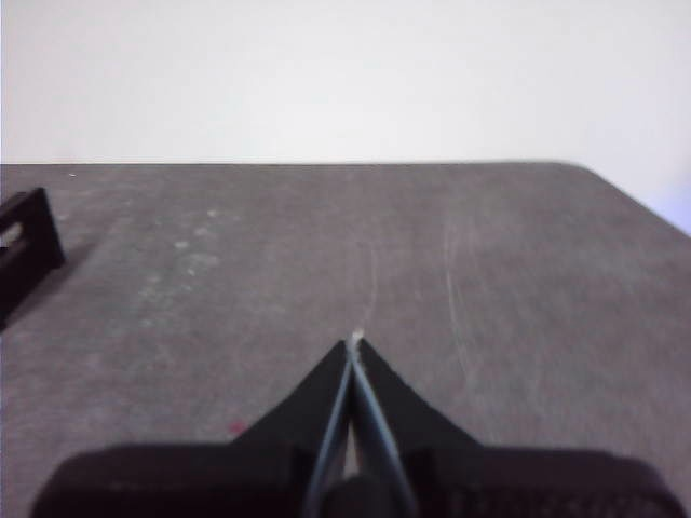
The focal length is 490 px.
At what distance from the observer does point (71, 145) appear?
0.73m

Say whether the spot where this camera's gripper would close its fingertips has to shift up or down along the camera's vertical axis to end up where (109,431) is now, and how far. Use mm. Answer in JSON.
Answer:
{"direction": "down", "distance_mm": 81}

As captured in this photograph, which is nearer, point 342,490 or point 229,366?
point 342,490

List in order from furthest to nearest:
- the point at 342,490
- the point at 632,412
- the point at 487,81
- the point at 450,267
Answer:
the point at 487,81 > the point at 450,267 > the point at 632,412 > the point at 342,490

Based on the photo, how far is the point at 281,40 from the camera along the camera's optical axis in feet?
2.18

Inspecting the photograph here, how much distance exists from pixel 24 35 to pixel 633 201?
33.19 inches

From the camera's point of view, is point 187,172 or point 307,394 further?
point 187,172

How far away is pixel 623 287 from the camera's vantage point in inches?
17.72

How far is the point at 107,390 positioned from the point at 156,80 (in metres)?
0.50

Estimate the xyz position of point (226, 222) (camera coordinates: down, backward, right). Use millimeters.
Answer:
(-40, -563, -148)

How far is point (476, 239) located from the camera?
0.54 m

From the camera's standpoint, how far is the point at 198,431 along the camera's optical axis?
0.30 metres

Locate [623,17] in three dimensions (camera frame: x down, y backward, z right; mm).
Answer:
(-323, -656, 362)

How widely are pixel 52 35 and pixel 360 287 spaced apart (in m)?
0.57

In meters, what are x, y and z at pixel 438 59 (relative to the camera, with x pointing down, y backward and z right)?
(-0.275, -0.679, 0.118)

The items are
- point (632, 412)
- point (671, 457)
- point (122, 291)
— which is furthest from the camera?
point (122, 291)

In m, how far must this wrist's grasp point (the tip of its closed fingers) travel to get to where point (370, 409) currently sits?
0.04

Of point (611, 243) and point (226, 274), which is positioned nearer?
point (226, 274)

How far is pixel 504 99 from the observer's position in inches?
27.82

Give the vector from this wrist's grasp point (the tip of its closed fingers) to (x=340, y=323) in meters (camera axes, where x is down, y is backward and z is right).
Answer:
(0.028, -0.265, -0.011)

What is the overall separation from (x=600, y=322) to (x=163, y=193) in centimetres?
53.1

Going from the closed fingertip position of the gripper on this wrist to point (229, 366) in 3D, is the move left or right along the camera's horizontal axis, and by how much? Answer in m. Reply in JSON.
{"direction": "left", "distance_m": 0.090}

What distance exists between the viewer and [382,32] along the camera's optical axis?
0.66m

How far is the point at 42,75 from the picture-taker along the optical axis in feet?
2.23

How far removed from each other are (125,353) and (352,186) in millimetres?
398

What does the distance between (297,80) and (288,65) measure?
2.3cm

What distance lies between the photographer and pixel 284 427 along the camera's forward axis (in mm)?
84
